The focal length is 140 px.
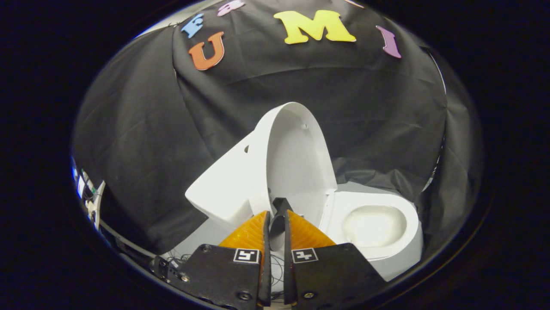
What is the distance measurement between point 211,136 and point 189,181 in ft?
1.595

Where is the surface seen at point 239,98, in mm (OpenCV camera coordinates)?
(-271, -453, 839)

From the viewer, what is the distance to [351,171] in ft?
3.638

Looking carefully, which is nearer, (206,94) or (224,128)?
(206,94)

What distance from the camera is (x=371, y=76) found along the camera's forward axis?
1.760ft

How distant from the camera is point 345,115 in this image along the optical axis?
0.790 metres

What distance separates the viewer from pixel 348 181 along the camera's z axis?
117.4 centimetres

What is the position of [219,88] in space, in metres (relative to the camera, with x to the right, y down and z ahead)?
(-0.417, -0.552, 0.797)

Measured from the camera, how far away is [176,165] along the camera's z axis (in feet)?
2.930

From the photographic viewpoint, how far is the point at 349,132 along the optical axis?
868 mm

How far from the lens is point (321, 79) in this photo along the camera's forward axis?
2.166ft

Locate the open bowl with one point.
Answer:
(374, 226)

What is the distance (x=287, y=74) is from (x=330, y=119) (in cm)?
43.0

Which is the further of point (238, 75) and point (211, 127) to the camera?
point (211, 127)

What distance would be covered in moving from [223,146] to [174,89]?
729 millimetres

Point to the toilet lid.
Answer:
[297, 155]

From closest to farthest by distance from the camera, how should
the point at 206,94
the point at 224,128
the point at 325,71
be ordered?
the point at 325,71 < the point at 206,94 < the point at 224,128

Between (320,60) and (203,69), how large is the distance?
2.626 ft

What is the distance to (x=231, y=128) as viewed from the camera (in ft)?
3.240
